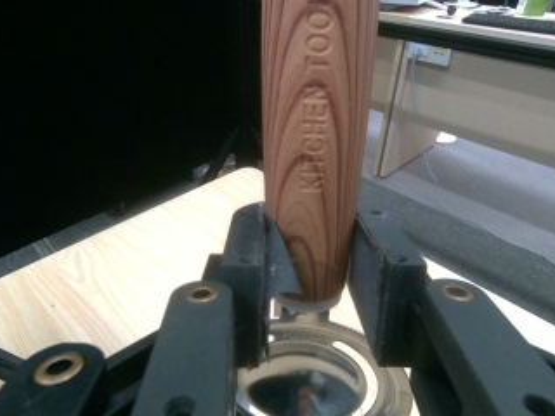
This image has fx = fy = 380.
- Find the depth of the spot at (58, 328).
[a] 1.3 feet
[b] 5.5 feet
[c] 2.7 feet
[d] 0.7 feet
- a
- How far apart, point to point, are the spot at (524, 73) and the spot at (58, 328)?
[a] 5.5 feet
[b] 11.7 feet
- a
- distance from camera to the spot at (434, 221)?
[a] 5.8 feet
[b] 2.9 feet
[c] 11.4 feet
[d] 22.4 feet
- a
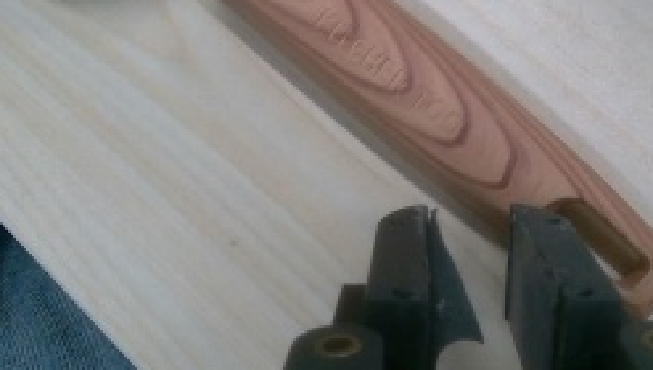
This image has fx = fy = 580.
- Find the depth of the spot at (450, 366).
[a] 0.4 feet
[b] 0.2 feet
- a
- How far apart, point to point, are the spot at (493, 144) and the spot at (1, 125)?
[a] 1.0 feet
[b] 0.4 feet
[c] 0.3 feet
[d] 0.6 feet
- b
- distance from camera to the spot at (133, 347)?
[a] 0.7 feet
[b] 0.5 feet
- b
